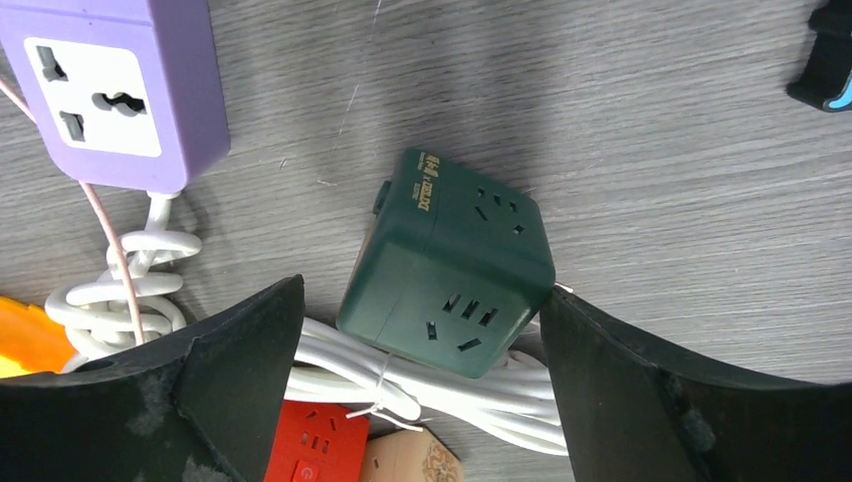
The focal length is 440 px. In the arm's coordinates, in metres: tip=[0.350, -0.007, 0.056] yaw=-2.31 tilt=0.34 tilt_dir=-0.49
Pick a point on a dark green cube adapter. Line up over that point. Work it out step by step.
Dark green cube adapter: at (453, 275)
Where the gripper would land: (419, 291)
Error right in the image ≈ 0.012 m
Error up in the image ≈ 0.018 m
Image right, in the arm's axes = (cos(yaw), sin(yaw)) = (cos(-2.31), sin(-2.31)) = (-0.674, -0.739)
Image up, in the arm's axes = (-sin(yaw), cos(yaw)) = (0.739, -0.674)
Move = error right · image right + error up · image up = 0.012 · (-0.674, -0.739) + 0.018 · (0.739, -0.674) = (0.005, -0.021) m
New position = tip + move = (0.350, -0.007) + (0.005, -0.021) = (0.355, -0.028) m
Distance to move = √(0.005² + (-0.021)²) = 0.022 m
Lined up before the move (within 0.02 m)? 0.022 ≥ 0.02, so no
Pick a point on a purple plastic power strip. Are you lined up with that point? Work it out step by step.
Purple plastic power strip: at (161, 29)
Where the gripper would land: (419, 291)
Error right in the image ≈ -0.076 m
Error up in the image ≈ 0.080 m
Image right, in the arm's axes = (cos(yaw), sin(yaw)) = (cos(-2.31), sin(-2.31)) = (-0.674, -0.739)
Image up, in the arm's axes = (-sin(yaw), cos(yaw)) = (0.739, -0.674)
Move = error right · image right + error up · image up = -0.076 · (-0.674, -0.739) + 0.080 · (0.739, -0.674) = (0.110, 0.002) m
New position = tip + move = (0.350, -0.007) + (0.110, 0.002) = (0.460, -0.005) m
Distance to move = √(0.110² + 0.002²) = 0.110 m
Lined up (within 0.02 m)? 0.110 ≥ 0.02, so no
